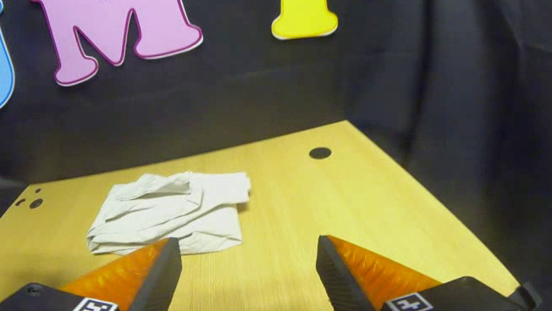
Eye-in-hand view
Q: What is the depth value of point 314,13? [centimeters] Format: JSON
A: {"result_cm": 52.3}
Q: the camera and point 350,23 more than 40 centimeters apart? Format: JSON
A: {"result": true}
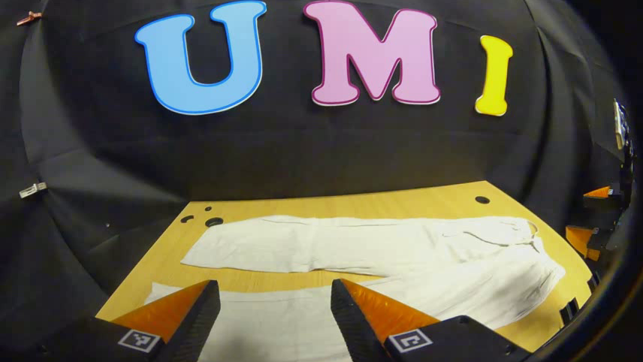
Q: What is the depth value of point 327,56? [centimeters] Format: JSON
A: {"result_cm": 47.3}
Q: the camera and point 160,158 more than 40 centimeters apart? Format: JSON
A: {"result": true}
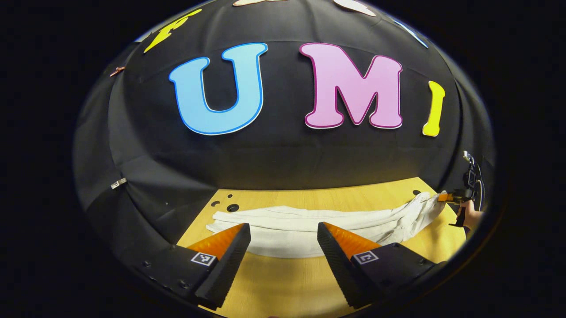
Q: What is the depth value of point 197,246? [centimeters] Format: JSON
A: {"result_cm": 8.0}
Q: the camera and point 288,266 more than 10 centimeters apart? Format: JSON
A: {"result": true}
